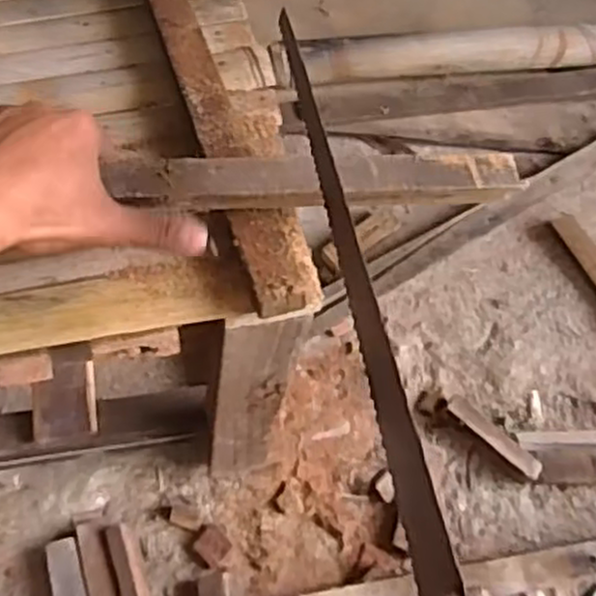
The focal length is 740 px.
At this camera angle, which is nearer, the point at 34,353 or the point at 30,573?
the point at 34,353

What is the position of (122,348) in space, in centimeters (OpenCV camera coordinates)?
(-10.7, 2.8, 45.2)

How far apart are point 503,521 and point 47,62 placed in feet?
2.15

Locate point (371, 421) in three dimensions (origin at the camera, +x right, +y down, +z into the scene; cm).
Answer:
(7.5, 12.7, 87.5)

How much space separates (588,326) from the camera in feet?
3.06

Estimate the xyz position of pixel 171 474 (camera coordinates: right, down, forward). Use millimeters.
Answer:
(-136, 177, 815)

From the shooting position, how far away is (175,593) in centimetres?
79.2

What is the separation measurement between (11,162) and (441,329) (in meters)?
0.65

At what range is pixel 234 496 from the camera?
2.723 feet

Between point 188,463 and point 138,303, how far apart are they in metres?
0.41

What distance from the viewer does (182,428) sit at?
73.9cm

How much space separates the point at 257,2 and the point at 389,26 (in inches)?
8.76

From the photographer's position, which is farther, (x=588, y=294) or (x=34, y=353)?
(x=588, y=294)

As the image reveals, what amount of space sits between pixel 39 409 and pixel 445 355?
0.46 metres

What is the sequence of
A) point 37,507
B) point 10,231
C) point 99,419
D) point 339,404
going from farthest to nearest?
point 339,404, point 37,507, point 99,419, point 10,231

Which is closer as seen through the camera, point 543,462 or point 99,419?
point 99,419

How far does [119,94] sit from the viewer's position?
0.51 m

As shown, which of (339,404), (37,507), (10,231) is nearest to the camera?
(10,231)

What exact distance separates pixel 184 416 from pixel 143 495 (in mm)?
128

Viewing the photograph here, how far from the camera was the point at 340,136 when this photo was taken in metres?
1.01

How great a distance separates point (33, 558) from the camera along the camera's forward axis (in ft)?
2.54

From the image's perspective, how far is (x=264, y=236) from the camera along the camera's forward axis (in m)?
0.45

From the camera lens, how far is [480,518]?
862 mm
